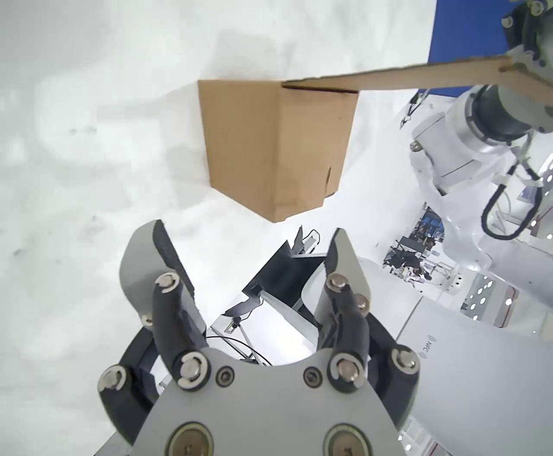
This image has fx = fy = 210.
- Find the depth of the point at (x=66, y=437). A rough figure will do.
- 18 centimeters
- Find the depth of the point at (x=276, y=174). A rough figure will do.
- 12 centimeters
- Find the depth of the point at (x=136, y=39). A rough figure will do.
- 11 centimeters
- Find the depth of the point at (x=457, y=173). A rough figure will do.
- 26 centimeters
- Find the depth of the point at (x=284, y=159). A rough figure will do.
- 12 centimeters
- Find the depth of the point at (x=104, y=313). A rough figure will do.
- 16 centimeters
